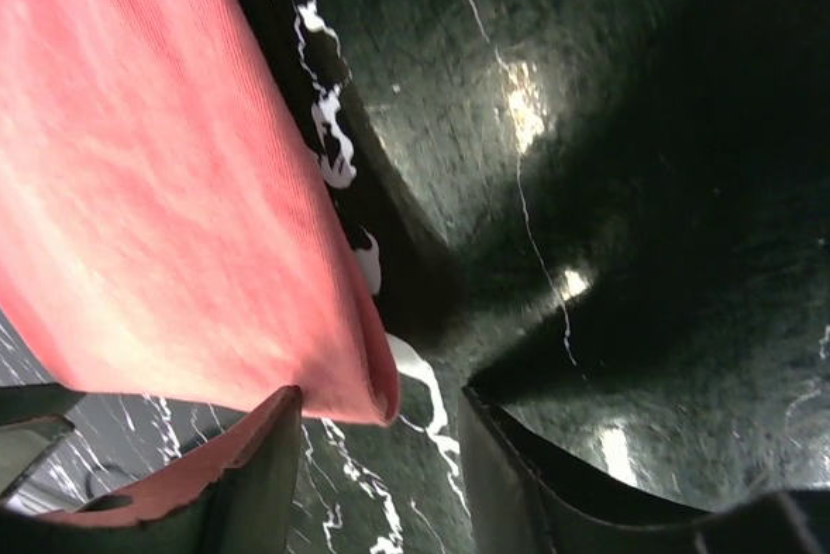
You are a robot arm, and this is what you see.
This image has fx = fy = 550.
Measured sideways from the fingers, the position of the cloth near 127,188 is 7.0 cm left.
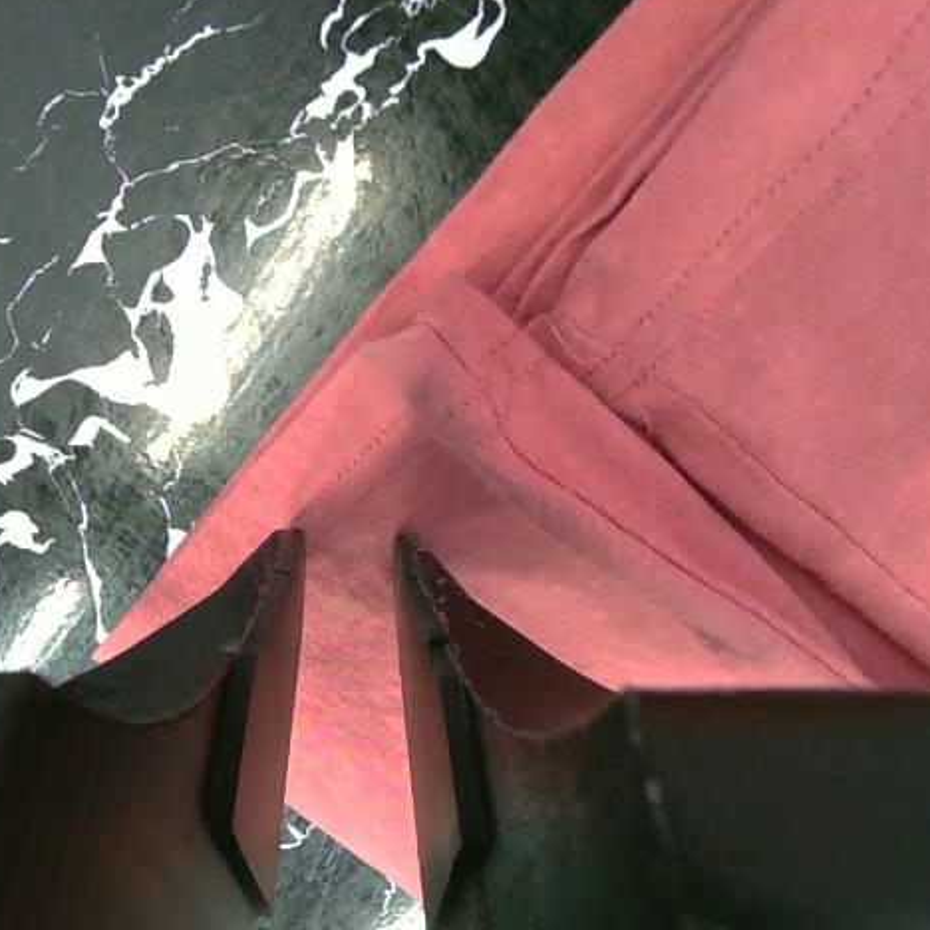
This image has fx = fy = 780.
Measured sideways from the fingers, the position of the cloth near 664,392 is 5.1 cm right.
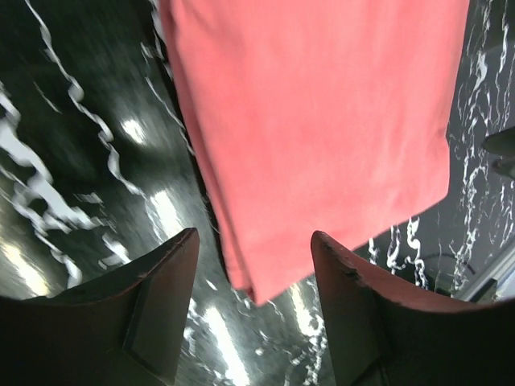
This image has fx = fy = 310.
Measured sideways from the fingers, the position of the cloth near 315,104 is 3.7 cm right.
